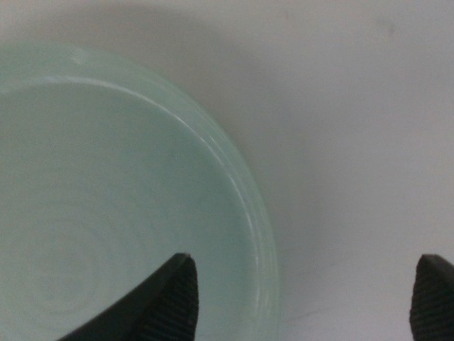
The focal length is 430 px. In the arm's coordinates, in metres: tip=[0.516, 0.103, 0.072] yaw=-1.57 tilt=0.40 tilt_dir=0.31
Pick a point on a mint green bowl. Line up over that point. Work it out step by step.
Mint green bowl: at (117, 184)
Going straight down, the gripper lands at: (317, 249)
Gap right in the picture ~ -0.086 m
Gap up in the picture ~ 0.027 m
Picture right, in the arm's axes = (cos(yaw), sin(yaw)) = (cos(-1.57), sin(-1.57)) = (0.001, -1.000)
Picture up, in the arm's axes = (-sin(yaw), cos(yaw)) = (1.000, 0.001)
Move = gap right * picture right + gap up * picture up = -0.086 * (0.001, -1.000) + 0.027 * (1.000, 0.001) = (0.027, 0.086) m
Target = tip + move = (0.516, 0.103) + (0.027, 0.086) = (0.543, 0.189) m
Distance to move = sqrt(0.027**2 + 0.086**2) = 0.090 m
Lined up before moving (within 0.02 m)? 0.090 >= 0.02, so no
